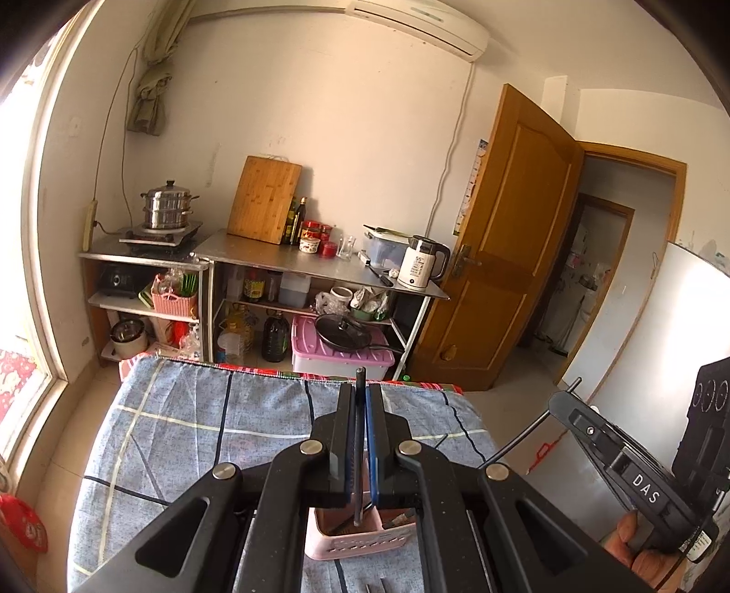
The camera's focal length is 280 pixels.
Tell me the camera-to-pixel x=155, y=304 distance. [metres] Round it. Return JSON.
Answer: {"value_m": 1.0}
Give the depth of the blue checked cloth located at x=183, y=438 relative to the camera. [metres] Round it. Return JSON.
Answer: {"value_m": 0.3}
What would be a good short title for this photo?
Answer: Gripper in a home kitchen
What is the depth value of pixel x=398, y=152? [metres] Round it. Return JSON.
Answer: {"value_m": 1.5}
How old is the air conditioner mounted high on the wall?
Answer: The photo can't show how old the air conditioner is.
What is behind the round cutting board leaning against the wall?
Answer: The board is rectangular; the wall is behind it
